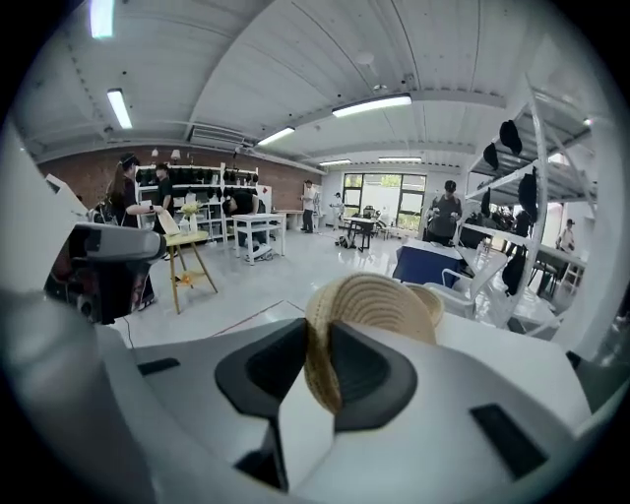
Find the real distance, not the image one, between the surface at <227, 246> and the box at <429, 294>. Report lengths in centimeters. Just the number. 383.1
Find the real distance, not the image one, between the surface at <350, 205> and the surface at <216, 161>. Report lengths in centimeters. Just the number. 491.4
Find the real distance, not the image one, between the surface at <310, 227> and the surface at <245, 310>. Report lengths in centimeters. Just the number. 386.7
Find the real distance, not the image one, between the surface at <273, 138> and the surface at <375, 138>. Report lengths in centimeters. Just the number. 256.4
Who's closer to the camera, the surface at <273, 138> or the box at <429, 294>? box at <429, 294>
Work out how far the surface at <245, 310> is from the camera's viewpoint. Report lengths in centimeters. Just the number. 136.7
